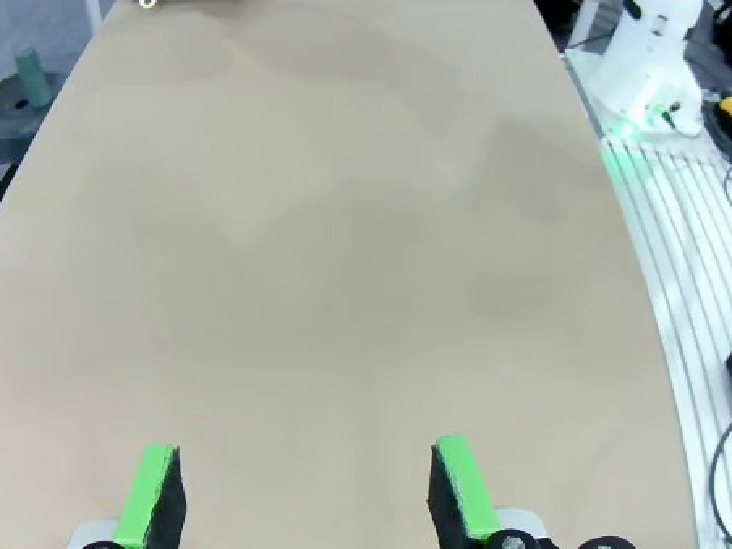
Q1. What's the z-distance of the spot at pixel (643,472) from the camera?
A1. Roughly 39 cm.

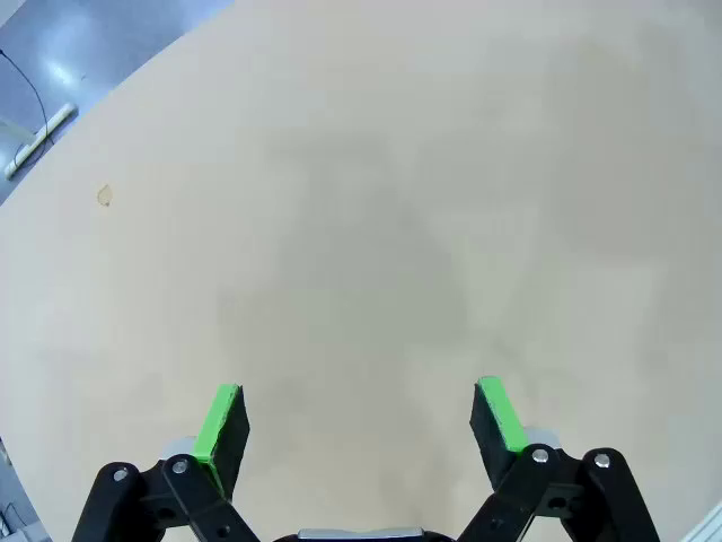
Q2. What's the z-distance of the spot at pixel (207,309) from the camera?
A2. Roughly 27 cm.

